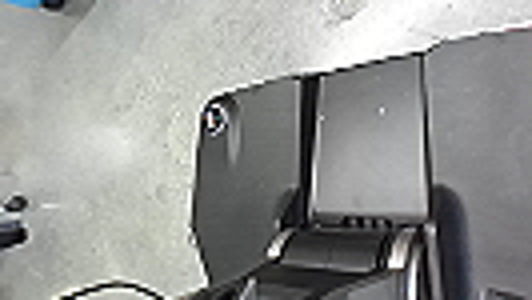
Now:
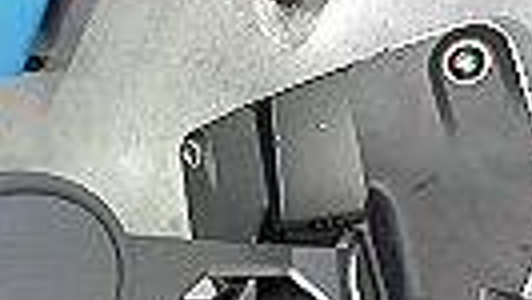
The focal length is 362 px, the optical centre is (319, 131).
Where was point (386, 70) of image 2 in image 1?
[481, 53]
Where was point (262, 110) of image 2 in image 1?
[310, 82]
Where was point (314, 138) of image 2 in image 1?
[368, 122]
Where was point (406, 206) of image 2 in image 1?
[481, 214]
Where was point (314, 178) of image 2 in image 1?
[358, 168]
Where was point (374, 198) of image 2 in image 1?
[442, 197]
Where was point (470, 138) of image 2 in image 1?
out of view
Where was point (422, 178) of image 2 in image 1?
[506, 180]
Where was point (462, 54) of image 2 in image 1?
out of view
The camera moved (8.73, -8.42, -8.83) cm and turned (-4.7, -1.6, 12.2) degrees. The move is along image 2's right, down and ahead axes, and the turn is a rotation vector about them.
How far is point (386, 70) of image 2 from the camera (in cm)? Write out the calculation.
Match in image 1: (481, 53)
Lens distortion: small
Without the rotation = (481, 53) rotated by (4.7, 1.6, -12.2) degrees = (473, -15)
Parallax in x = 473 − 386 = 87 px
Pixels from centre = 473 − 319 = 154 px
Depth = (focal length × move right − pixels from centre × move ahead) / parallax = (362 × 8.73 − 154 × (-8.83)) / 87 = (3160.26 − (-1359.82)) / 87 = 4520.08 / 87 = 52.0 cm
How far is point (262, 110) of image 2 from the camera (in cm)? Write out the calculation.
Match in image 1: (310, 82)
Lens distortion: small
Without the rotation = (310, 82) rotated by (4.7, 1.6, -12.2) degrees = (307, 54)
Parallax in y = 54 − 110 = -56 px
Pixels from centre = 54 − 131 = -77 px
Depth = (focal length × move down − pixels from centre × move ahead) / parallax = (362 × (-8.42) − (-77) × (-8.83)) / (-56) = (-3048.04 − 679.91) / (-56) = -3727.95 / (-56) = 66.6 cm
